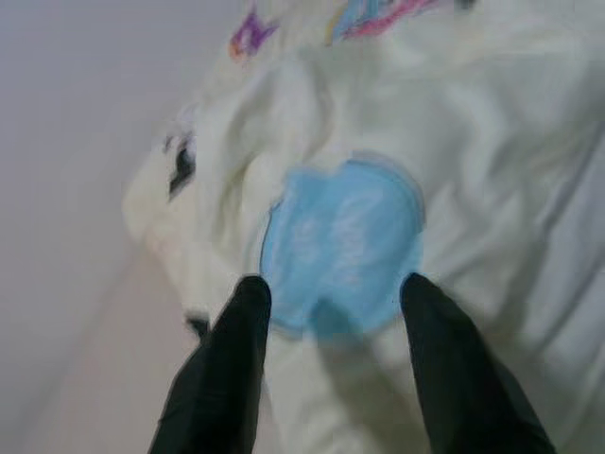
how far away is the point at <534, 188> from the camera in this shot ~13.7 cm
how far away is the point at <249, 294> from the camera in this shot ~10.1 cm
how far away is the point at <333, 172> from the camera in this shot ~14.4 cm
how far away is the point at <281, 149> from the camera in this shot ~20.3 cm
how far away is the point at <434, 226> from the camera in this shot ~12.6 cm
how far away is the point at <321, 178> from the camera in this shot ~14.5 cm
